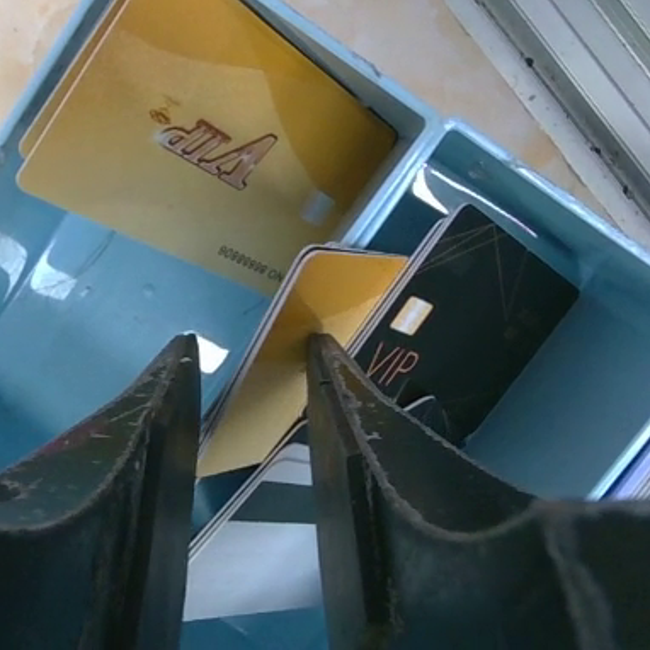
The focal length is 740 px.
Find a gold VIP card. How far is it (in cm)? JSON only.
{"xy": [205, 131], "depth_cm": 16.1}
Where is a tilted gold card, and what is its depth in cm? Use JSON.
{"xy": [308, 327], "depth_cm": 13.9}
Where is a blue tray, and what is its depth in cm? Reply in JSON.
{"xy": [45, 346], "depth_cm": 23.0}
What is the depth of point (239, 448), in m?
0.144
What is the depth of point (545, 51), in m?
0.240
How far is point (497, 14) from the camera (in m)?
0.240
